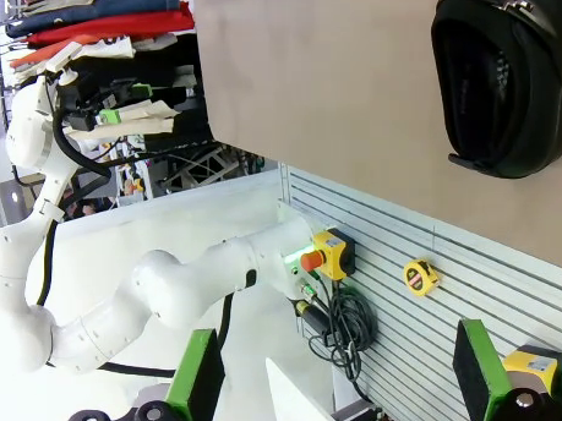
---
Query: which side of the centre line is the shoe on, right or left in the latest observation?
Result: right
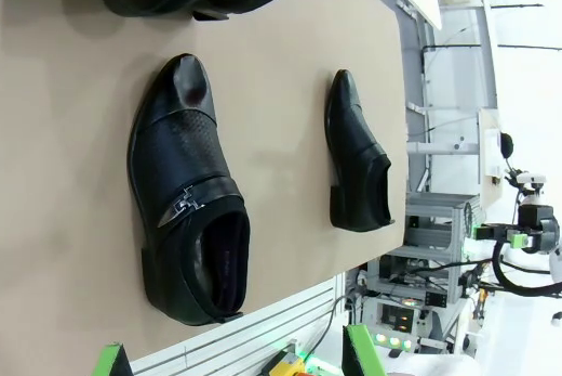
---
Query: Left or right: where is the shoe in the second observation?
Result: left
